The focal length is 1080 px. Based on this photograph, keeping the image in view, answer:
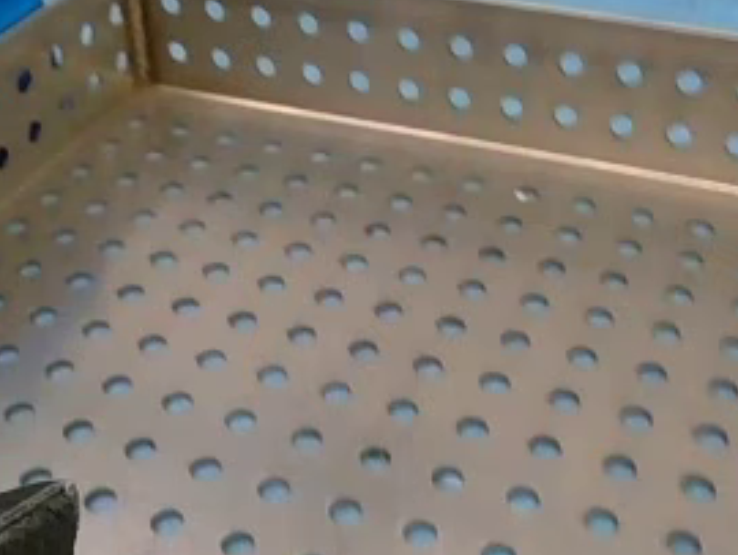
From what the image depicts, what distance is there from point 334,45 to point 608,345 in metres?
0.126

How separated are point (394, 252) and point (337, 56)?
7.5cm

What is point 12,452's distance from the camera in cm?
20.7

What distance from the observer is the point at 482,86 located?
29.9 centimetres

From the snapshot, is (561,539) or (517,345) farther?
(517,345)

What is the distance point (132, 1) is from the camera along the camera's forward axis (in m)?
0.319

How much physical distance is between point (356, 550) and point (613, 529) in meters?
0.047

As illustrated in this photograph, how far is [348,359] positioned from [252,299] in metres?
0.031

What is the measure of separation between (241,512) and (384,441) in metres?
0.033

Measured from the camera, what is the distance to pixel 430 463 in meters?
0.205

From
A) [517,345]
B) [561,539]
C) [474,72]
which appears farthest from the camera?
[474,72]

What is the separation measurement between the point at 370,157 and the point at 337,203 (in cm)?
2.5

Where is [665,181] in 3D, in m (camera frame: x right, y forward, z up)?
(0.076, 0.288, 0.024)

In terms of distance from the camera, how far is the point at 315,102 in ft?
1.042

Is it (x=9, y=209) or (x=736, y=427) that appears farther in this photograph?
(x=9, y=209)

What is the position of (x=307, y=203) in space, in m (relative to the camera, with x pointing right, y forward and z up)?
(-0.016, 0.281, 0.018)

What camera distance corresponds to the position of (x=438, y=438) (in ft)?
0.691

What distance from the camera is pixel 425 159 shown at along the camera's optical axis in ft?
0.979

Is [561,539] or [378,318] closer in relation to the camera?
[561,539]

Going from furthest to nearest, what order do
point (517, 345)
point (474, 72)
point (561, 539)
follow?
point (474, 72) > point (517, 345) > point (561, 539)

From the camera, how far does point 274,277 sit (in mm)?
255

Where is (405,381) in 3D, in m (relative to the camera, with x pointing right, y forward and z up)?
(0.008, 0.225, -0.022)

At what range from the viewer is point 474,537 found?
19.0 cm
